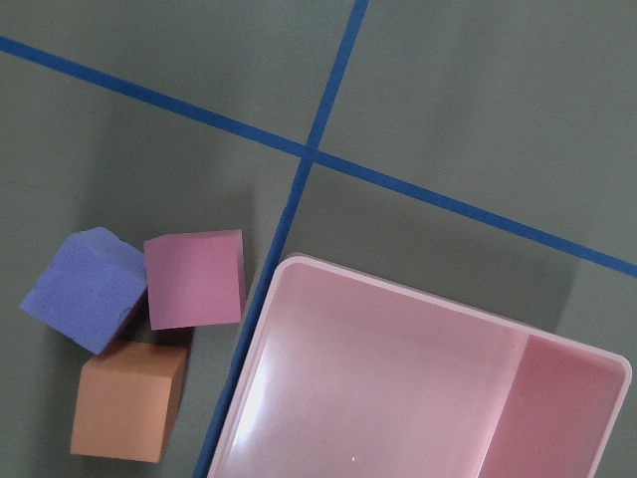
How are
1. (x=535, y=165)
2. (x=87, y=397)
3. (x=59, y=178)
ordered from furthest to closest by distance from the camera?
(x=535, y=165) → (x=59, y=178) → (x=87, y=397)

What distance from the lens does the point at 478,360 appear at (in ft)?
1.290

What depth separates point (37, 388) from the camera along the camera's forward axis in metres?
0.360

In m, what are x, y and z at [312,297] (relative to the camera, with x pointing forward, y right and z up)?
(0.374, -0.005, -0.049)

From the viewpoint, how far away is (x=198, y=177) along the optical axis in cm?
35.7

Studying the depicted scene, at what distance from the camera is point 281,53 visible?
35.4cm

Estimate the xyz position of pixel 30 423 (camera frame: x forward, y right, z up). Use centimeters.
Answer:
(36.2, -22.9, -14.8)

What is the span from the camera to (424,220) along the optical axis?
0.379 meters

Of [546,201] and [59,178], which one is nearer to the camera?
[59,178]

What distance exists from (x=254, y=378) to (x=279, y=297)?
0.071 m

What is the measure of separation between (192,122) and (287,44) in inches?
3.73

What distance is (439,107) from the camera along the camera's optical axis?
37.0 cm

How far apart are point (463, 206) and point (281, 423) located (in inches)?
9.26

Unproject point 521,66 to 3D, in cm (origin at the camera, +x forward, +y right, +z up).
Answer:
(37.4, 16.5, 14.0)

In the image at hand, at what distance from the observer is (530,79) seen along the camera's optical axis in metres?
0.376

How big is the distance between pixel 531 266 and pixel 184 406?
0.313 m

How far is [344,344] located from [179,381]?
13.4cm

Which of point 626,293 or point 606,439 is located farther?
point 626,293

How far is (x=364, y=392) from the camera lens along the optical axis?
386 millimetres

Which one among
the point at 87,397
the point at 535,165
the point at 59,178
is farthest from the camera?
the point at 535,165

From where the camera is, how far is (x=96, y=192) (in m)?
0.350

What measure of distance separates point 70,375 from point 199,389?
0.332 ft

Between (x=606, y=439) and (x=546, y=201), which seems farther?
(x=546, y=201)
